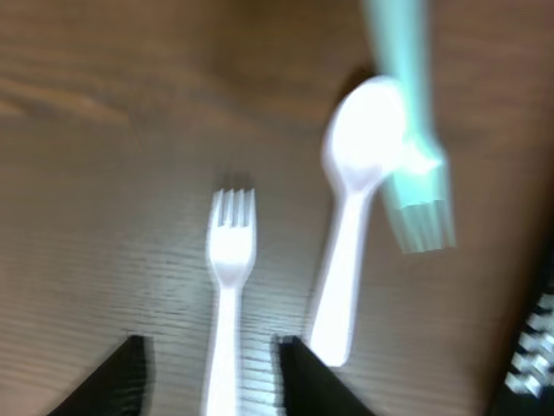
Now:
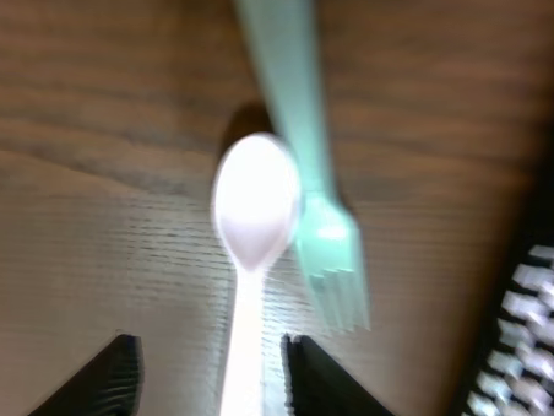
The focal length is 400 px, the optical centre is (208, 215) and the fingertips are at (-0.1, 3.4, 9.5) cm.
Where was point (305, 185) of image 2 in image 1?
[409, 124]
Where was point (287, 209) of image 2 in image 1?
[398, 140]
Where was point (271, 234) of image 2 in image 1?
[379, 162]
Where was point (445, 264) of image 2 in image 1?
[509, 200]
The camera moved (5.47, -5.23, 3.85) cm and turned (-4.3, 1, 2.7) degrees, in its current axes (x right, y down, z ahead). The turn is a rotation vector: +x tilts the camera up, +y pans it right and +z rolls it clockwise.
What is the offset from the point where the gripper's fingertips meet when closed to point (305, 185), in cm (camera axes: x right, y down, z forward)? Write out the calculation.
In image 1: (409, 124)
Lens distortion: small
Corrected for the turn = (409, 124) rotated by (4.3, -1, -2.7) degrees = (399, 83)
Disparity in y = 83 - 185 = -102 px
Pixels from centre = 83 - 215 = -132 px
Depth = (focal length * move down - pixels from centre * move ahead) / disparity = (400 * (-5.23) - (-132) * 3.85) / (-102) = (-2092 - (-508.2)) / (-102) = -1583.8 / (-102) = 15.5 cm
Right of the camera = (x - centre x) * depth / focal length = (305 - 208) * 15.5 / 400 = 3.8 cm
Down from the camera = (y - centre y) * depth / focal length = (185 - 215) * 15.5 / 400 = -1.2 cm
From the fingertips = (right, down, depth) - fingertips = (3.8, -1.2, 15.5) - (-0.1, 3.4, 9.5) = (3.9, -4.6, 6.0) cm
Would the fingertips close on that exact spot? no
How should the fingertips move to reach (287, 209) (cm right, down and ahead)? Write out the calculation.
In image 1: (398, 140)
Lens distortion: small
Corrected for the turn = (398, 140) rotated by (4.3, -1, -2.7) degrees = (388, 100)
Disparity in y = 100 - 209 = -109 px
Pixels from centre = 100 - 215 = -115 px
Depth = (focal length * move down - pixels from centre * move ahead) / disparity = (400 * (-5.23) - (-115) * 3.85) / (-109) = (-2092 - (-442.75)) / (-109) = -1649.25 / (-109) = 15.1 cm
Right of the camera = (x - centre x) * depth / focal length = (287 - 208) * 15.1 / 400 = 3.0 cm
Down from the camera = (y - centre y) * depth / focal length = (209 - 215) * 15.1 / 400 = -0.2 cm
From the fingertips = (right, down, depth) - fingertips = (3.0, -0.2, 15.1) - (-0.1, 3.4, 9.5) = (3.1, -3.6, 5.6) cm
Would the fingertips close on that exact spot? no
